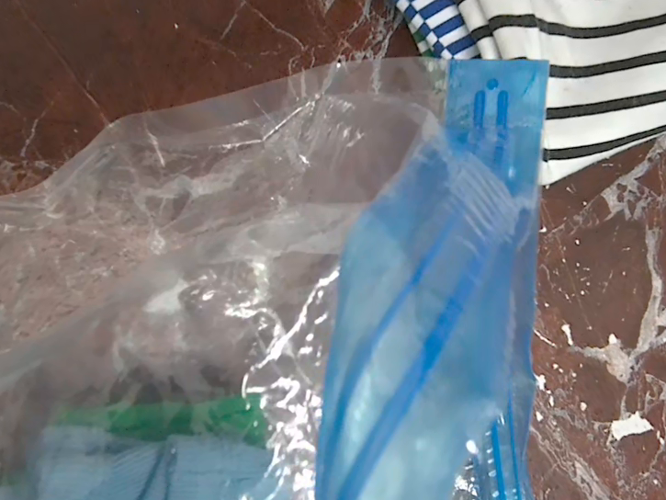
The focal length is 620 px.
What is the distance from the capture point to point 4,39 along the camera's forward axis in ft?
0.726

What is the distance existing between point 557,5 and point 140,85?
188 mm

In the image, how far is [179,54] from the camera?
9.69 inches

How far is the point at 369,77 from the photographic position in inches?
10.89

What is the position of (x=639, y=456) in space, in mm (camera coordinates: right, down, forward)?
(157, 98, 326)

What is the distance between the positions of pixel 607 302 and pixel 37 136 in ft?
0.910

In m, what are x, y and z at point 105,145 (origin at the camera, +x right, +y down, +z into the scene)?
(-0.087, -0.038, 0.233)

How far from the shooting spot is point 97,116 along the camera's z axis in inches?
9.17

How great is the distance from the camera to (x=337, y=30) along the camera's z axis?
0.273m

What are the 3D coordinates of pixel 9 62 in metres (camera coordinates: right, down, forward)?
(-0.119, -0.065, 0.222)

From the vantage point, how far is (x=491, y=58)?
0.258m

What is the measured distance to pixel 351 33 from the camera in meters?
0.276

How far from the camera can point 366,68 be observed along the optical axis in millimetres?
277

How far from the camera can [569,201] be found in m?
0.319
